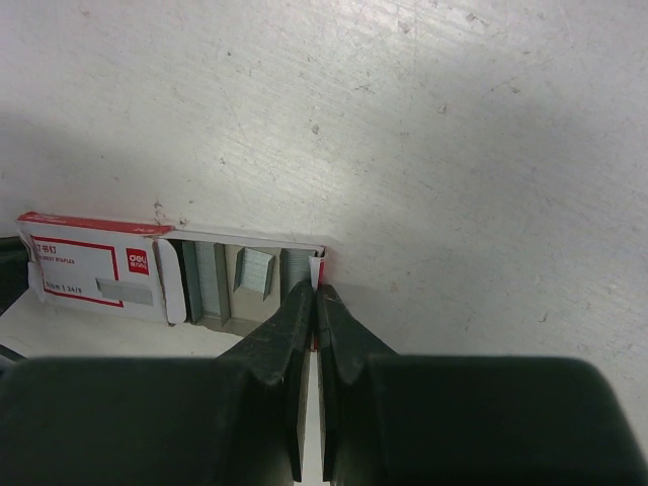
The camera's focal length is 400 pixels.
Depth check: is pixel 61,350 in front of pixel 195,17 from the camera's point of view? Return a boolean. false
Nearer to camera: pixel 356,63, or pixel 361,332? pixel 361,332
What depth would a depth sensor at the camera report for pixel 195,137? ~0.140m
Give me the depth of pixel 144,72. ~0.136m
In this photo, does pixel 151,100 lie less than 0.31m from the point the shot was taken from? Return a boolean. true
how far between pixel 356,63 and pixel 195,137 ~0.061m
